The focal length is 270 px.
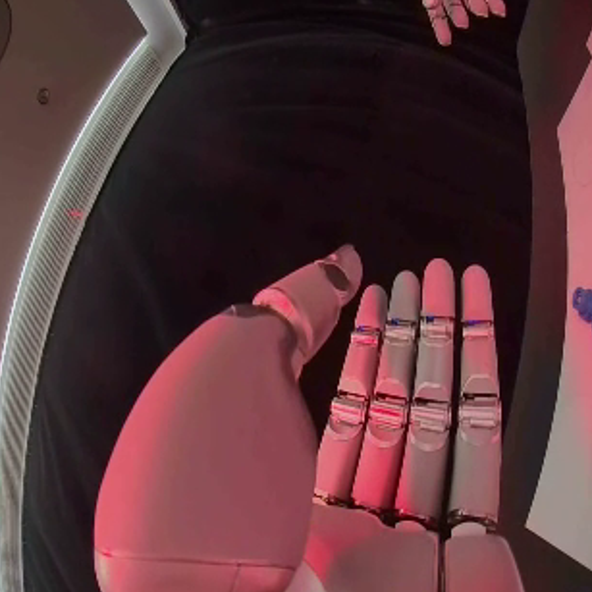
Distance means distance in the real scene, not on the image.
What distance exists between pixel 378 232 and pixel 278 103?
1.676 feet

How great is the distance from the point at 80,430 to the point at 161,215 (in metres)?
0.673

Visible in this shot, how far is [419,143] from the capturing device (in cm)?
58.6

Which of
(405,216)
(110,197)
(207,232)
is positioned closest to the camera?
(405,216)

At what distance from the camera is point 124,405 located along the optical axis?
0.653m

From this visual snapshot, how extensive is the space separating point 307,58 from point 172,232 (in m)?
0.667

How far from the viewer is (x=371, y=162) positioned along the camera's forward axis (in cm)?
61.3

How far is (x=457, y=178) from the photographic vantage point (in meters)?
0.536

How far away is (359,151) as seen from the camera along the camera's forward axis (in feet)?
2.078

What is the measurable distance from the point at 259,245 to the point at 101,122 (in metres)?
1.127

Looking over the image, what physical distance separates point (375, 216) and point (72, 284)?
121.8 centimetres

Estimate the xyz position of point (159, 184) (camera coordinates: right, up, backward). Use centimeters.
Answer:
(-49.4, 34.2, -87.0)

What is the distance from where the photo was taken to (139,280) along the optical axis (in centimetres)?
75.6

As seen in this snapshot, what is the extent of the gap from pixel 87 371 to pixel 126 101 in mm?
1096

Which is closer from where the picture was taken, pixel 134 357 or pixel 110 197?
pixel 134 357

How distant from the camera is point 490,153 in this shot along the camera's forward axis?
541 millimetres

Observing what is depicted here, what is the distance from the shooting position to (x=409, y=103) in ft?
2.071

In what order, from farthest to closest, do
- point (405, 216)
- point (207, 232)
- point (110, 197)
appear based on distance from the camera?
point (110, 197) > point (207, 232) > point (405, 216)

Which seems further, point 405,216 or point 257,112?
point 257,112

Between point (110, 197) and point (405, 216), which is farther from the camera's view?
point (110, 197)

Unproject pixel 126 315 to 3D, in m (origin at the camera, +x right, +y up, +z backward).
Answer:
(-0.541, -0.031, -0.739)

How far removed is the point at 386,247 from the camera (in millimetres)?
543

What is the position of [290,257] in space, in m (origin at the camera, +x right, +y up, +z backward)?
(-0.013, 0.072, -0.609)
